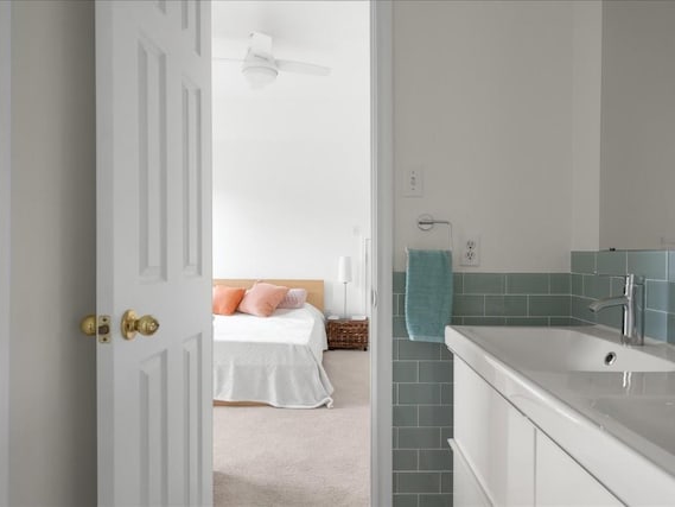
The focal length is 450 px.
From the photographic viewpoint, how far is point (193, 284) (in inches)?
60.0

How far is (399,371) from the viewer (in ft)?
5.58

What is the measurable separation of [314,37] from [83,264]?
2739 millimetres

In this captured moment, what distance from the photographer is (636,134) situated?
1359mm

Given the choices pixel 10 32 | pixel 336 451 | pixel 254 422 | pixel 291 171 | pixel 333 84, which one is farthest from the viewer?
pixel 291 171

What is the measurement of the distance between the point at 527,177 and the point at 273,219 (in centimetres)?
424

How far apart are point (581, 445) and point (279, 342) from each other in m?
2.94

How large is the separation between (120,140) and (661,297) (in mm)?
1459

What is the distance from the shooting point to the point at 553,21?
1661 mm

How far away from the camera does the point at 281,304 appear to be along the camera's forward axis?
5189 mm

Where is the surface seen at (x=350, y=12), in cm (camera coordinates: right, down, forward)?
(9, -159, 294)

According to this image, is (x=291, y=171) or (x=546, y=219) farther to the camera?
(x=291, y=171)

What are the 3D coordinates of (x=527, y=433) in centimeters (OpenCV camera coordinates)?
(35, 33, 80)

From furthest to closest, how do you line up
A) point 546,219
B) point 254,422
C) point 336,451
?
point 254,422 → point 336,451 → point 546,219

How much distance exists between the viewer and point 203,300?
1616 millimetres

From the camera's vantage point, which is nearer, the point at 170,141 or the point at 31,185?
the point at 31,185

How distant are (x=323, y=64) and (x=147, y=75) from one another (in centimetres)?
290

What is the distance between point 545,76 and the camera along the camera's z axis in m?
1.67

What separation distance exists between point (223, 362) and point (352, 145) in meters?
3.23

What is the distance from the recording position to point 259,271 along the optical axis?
5.65 meters

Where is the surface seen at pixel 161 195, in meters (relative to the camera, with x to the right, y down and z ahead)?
(-0.51, -0.17, 1.31)

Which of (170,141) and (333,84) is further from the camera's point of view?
(333,84)

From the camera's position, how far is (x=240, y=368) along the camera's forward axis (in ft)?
11.1
